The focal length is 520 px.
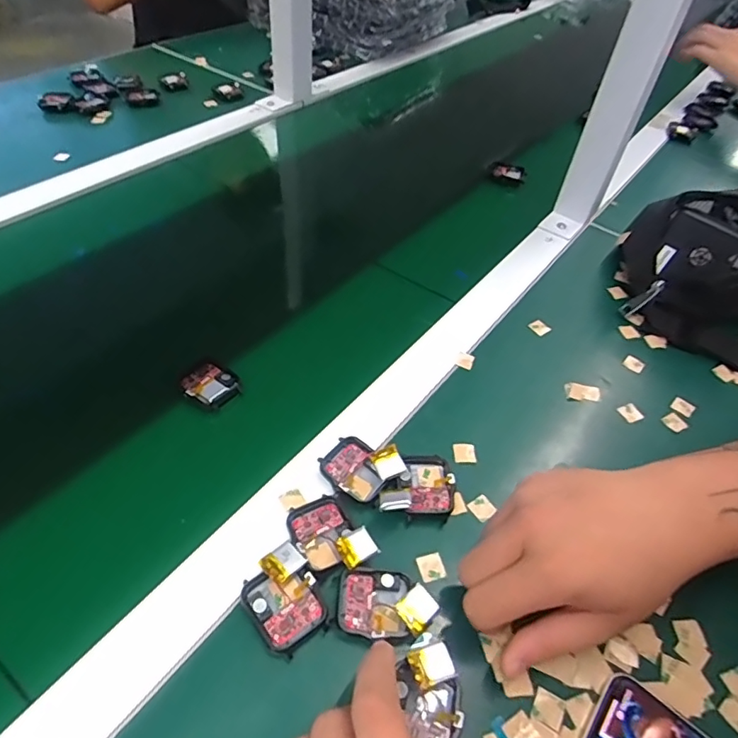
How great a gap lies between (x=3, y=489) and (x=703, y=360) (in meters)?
1.041

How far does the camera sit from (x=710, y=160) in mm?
811

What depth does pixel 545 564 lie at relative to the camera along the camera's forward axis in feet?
0.846

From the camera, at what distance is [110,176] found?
618 mm

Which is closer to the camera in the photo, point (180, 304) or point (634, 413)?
point (634, 413)

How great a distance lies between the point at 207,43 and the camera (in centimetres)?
89.5

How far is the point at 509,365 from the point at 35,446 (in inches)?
34.76

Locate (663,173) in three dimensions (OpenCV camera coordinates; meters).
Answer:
(0.463, -0.307, 0.821)

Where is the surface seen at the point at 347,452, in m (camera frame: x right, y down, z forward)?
(-0.015, 0.057, 0.358)

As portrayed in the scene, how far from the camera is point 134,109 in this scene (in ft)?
2.370

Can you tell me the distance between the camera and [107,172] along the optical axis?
61.6 centimetres

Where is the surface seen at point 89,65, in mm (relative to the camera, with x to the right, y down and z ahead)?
(-429, -466, 803)

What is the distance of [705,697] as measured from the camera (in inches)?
11.33

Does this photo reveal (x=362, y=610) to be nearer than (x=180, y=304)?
Yes

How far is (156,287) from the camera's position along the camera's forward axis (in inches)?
39.26

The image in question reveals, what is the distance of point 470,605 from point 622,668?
0.101 meters

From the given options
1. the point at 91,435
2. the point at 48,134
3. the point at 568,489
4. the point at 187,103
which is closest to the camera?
the point at 568,489

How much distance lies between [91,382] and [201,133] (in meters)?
0.548

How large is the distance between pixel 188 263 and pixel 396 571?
84.7cm

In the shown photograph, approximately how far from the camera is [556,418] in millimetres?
416

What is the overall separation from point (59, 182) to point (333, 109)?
56.9cm

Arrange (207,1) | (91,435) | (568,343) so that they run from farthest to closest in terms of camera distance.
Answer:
(207,1) → (91,435) → (568,343)
